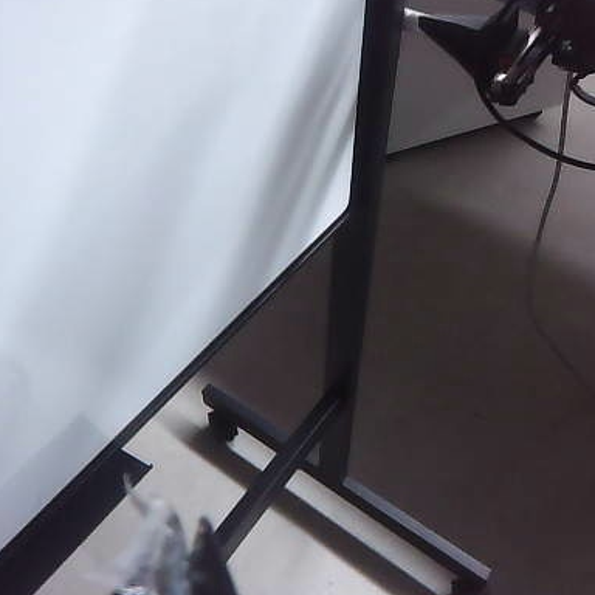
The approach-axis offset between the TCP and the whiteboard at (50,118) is 26.4 cm.
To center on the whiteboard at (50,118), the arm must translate left.
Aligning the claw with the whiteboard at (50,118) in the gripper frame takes 9.0 cm left and 2.4 cm down.
